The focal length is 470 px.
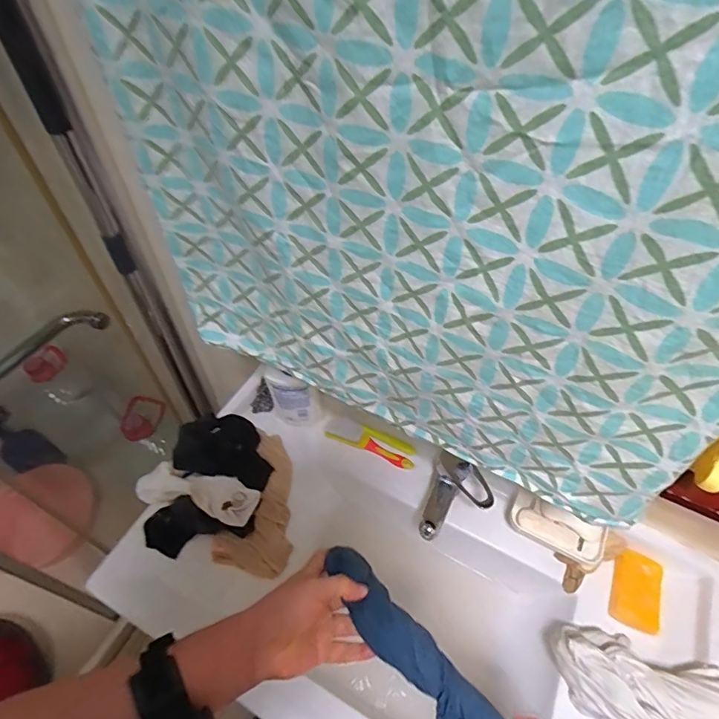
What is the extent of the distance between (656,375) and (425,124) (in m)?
0.228

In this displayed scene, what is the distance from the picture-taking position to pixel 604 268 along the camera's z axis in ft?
0.936

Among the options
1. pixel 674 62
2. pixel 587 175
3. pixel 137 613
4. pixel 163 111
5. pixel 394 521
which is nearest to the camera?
pixel 674 62

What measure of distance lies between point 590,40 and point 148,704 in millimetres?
536

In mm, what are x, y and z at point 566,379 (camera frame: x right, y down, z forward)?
(160, 16, 362)

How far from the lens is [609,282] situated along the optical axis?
29.2cm

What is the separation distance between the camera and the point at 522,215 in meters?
0.304

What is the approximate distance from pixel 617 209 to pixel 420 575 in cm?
73.1

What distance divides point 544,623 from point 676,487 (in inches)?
14.70

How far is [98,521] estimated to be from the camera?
1.721 metres

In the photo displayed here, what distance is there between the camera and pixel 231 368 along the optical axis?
3.552 feet

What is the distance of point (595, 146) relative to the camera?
0.844ft

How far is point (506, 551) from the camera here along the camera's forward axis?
0.786 meters

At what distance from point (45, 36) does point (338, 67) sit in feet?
1.341

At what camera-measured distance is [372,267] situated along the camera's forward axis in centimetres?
40.2

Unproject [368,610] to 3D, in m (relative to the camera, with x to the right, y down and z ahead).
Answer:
(0.010, 0.260, 0.484)

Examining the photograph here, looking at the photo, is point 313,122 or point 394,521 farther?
point 394,521

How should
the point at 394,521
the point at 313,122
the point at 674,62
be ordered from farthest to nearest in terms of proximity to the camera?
the point at 394,521, the point at 313,122, the point at 674,62

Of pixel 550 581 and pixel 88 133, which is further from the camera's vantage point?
pixel 550 581

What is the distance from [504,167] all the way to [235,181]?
0.222 metres

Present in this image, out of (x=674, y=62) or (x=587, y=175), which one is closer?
(x=674, y=62)

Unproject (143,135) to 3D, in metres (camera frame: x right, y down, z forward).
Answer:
(-0.187, -0.194, 0.406)

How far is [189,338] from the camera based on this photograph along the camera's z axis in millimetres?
1034
